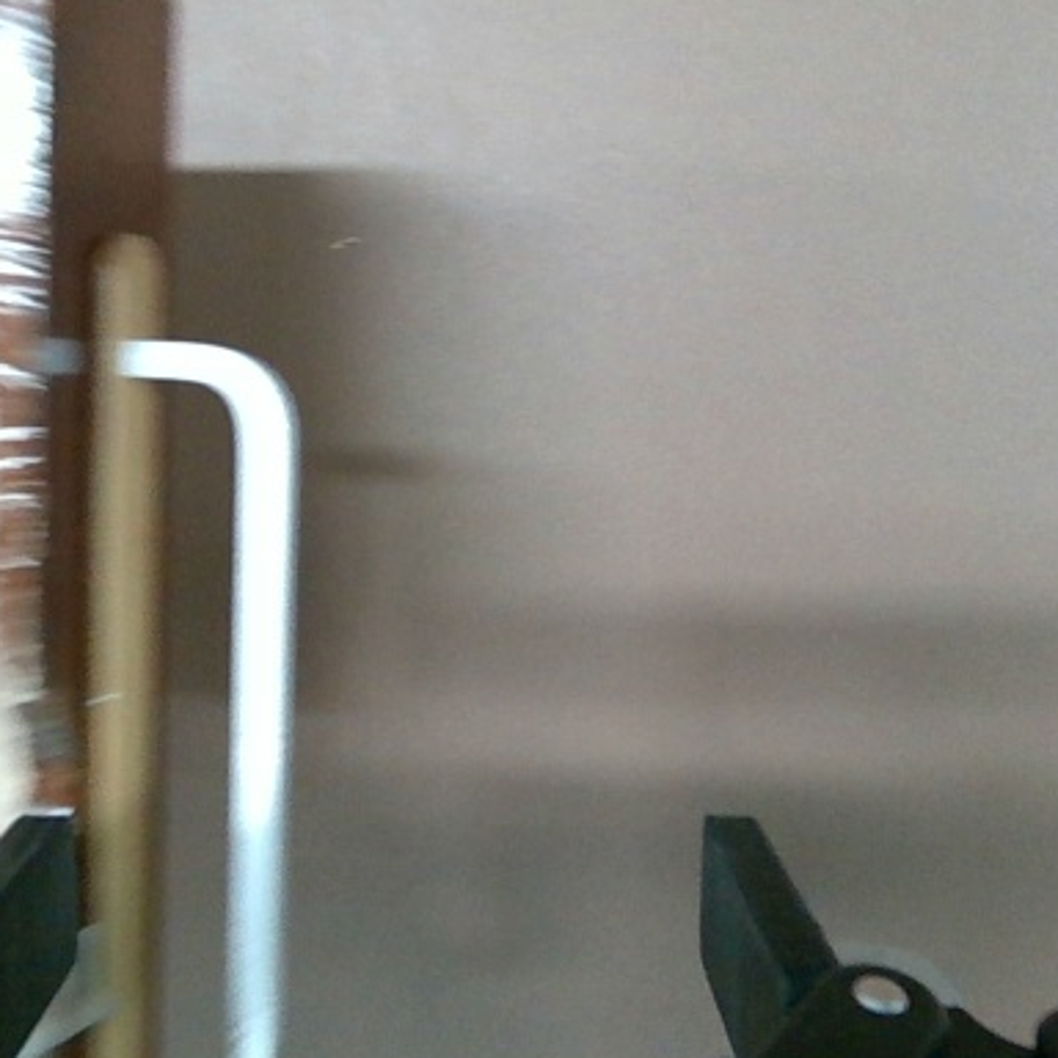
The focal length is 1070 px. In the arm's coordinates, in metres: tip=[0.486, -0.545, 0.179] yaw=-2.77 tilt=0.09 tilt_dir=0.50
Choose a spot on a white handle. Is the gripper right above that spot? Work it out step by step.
White handle: at (263, 411)
Spot straight below the gripper: (479, 569)
Error right in the image ≈ -0.033 m
Error up in the image ≈ 0.063 m
Image right, in the arm's axes = (cos(yaw), sin(yaw)) = (cos(-2.77), sin(-2.77)) = (-0.932, -0.363)
Image up, in the arm's axes = (-sin(yaw), cos(yaw)) = (0.363, -0.932)
Move = error right × image right + error up × image up = -0.033 × (-0.932, -0.363) + 0.063 × (0.363, -0.932) = (0.054, -0.047) m
Target = tip + move = (0.486, -0.545) + (0.054, -0.047) = (0.540, -0.592) m
Distance to move = √(0.054² + (-0.047)²) = 0.072 m
Lined up (within 0.02 m)? 0.072 ≥ 0.02, so no
